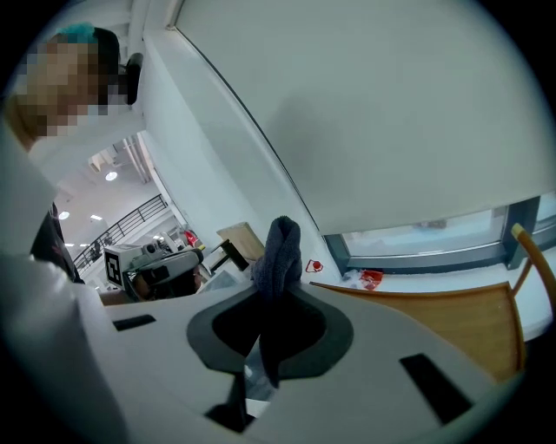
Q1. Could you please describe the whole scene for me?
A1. A dark gripper holds a bunched, dark bluish-grey cloth above a pale table in a bright indoor space. A wooden chair and a window covered mostly by a pale blind are on the right. On the left are a person with a blurred face, some equipment and a railing in the background.

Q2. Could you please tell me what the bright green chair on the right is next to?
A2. The chair is tan wood, beside the table.

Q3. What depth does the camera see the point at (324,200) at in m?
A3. The camera is 0.482 meters from the point at (324,200).

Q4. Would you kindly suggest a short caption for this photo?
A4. Gripper at work over a pale table

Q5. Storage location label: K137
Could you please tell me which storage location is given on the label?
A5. The storage location given is K137.

